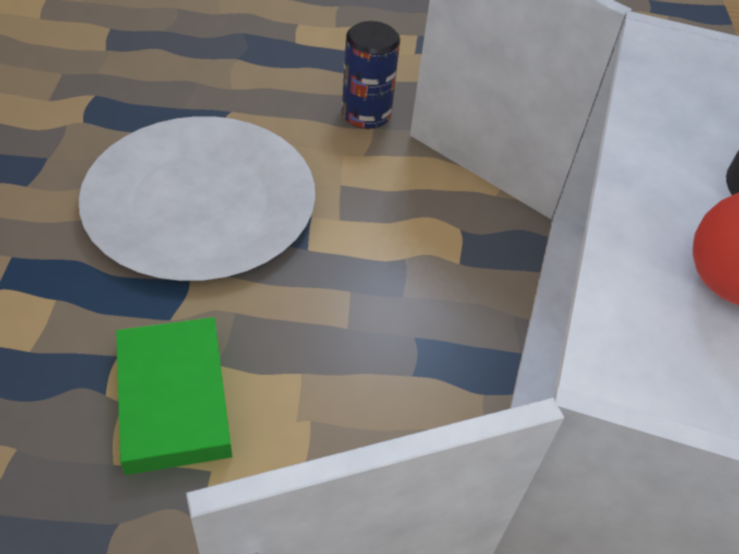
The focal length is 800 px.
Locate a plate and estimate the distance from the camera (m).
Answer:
[197, 198], 0.930 m

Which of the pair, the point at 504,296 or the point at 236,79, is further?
the point at 236,79

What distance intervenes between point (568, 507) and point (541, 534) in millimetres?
53

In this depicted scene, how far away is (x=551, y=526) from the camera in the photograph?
57.6 centimetres

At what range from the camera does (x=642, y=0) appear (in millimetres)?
1291

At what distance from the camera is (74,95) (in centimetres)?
103.7

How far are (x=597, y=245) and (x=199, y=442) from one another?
0.385 metres

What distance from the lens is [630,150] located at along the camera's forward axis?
617 millimetres

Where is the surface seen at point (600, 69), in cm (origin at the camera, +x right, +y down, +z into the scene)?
(22.9, -20.5, 79.1)

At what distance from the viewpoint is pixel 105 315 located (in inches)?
32.30

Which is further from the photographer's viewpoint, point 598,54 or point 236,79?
point 236,79

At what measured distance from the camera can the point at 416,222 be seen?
3.073 ft

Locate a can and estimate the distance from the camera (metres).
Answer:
(369, 74), 0.967 metres

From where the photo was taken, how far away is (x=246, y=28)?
116.1cm

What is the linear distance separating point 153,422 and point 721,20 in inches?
42.44

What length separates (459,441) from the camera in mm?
446

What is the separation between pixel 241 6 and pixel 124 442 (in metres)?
0.738

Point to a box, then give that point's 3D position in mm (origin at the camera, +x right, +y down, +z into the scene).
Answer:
(171, 396), at (-182, 110, 735)

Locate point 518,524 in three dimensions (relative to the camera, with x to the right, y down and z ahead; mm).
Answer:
(110, 183, 589)

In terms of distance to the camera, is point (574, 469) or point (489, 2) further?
point (489, 2)
